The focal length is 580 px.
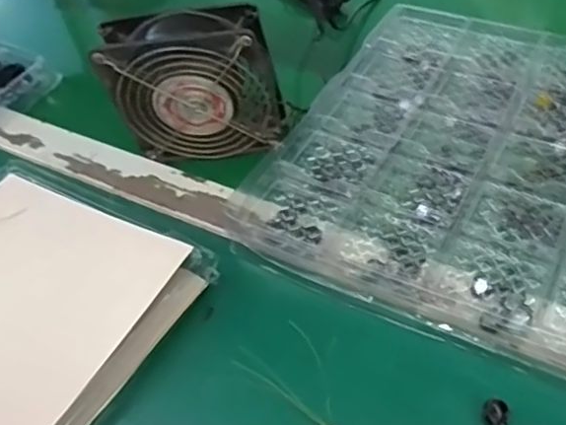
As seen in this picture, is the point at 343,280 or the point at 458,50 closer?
the point at 343,280

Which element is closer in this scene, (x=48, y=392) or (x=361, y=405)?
(x=361, y=405)

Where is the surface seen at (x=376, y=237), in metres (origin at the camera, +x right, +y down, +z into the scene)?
(0.065, 0.017, 0.397)

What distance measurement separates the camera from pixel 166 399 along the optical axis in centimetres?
37.4

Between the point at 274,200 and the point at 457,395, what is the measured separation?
18.8cm

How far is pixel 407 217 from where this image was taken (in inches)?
15.94

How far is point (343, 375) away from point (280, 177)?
0.503 feet

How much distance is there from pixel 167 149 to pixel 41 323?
0.165m

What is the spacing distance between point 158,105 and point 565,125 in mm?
326

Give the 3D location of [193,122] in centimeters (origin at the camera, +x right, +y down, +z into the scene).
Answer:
(-6.9, -7.3, 48.8)

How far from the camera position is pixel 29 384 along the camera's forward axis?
42.1cm

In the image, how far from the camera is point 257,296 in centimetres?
41.1

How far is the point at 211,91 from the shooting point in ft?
1.500

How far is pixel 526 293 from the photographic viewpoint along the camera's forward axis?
13.60 inches

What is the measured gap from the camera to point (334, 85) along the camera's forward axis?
49.6 centimetres

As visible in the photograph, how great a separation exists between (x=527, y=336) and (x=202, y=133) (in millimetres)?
299

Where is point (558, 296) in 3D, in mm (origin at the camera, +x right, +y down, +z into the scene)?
(169, 52, 339)

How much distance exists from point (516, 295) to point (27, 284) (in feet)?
1.096

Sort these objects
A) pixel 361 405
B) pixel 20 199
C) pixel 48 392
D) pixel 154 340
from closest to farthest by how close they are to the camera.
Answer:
pixel 361 405 → pixel 154 340 → pixel 48 392 → pixel 20 199

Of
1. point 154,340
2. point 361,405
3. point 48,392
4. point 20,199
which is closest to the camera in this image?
point 361,405

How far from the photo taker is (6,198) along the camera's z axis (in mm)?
476

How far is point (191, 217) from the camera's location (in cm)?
47.2
